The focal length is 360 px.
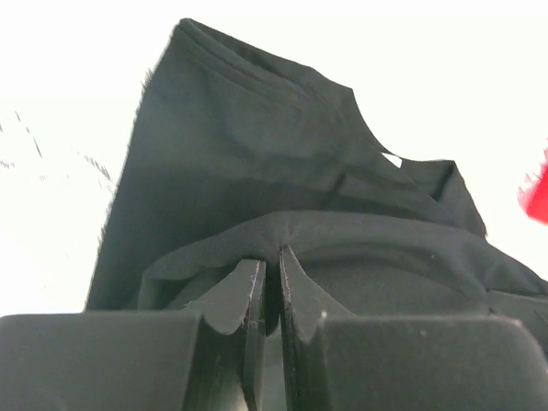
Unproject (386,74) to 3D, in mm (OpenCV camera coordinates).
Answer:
(70, -82, 223)

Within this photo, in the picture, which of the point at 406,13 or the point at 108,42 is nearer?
the point at 108,42

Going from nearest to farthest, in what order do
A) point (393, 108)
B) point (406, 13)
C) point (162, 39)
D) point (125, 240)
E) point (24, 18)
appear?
point (24, 18) → point (162, 39) → point (125, 240) → point (406, 13) → point (393, 108)

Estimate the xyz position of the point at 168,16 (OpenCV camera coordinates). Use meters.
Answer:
(-0.046, -0.083, 0.158)

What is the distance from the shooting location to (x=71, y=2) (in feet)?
0.46

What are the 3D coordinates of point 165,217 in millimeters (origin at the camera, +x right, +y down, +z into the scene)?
(-56, 6, 188)

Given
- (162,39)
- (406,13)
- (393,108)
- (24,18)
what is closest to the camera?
(24,18)

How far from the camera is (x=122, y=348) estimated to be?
0.03 meters

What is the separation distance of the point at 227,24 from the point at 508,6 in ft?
0.69

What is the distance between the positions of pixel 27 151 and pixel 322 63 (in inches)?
5.95

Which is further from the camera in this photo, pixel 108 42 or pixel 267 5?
pixel 267 5

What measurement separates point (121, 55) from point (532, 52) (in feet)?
0.99

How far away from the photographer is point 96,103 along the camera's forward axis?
0.516 ft

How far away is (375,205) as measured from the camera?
0.25 meters

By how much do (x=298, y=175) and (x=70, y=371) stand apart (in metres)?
0.19

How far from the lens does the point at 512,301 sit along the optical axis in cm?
27.5

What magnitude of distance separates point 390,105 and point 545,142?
0.21m

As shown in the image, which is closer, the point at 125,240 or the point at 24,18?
the point at 24,18

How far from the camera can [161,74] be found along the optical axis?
0.540 feet

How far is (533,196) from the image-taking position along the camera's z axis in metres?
0.36

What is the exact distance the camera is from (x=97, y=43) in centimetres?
15.0

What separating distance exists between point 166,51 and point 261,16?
5.0 centimetres

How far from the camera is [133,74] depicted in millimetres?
160
